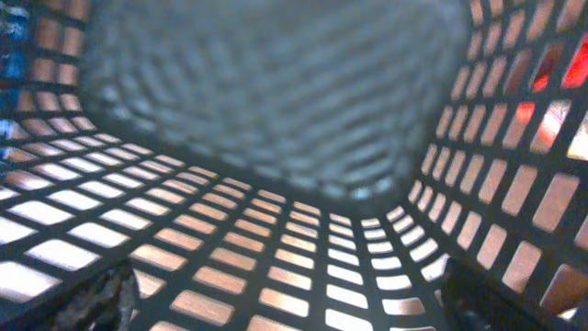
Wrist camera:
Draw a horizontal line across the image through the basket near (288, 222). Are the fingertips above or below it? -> The fingertips appear below the basket near (288, 222) in the image.
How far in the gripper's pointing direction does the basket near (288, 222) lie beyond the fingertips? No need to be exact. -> I'd say 14 centimeters.
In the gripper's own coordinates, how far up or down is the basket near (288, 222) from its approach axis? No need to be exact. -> Shift 8 centimeters down.
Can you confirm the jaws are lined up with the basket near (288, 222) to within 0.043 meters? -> no
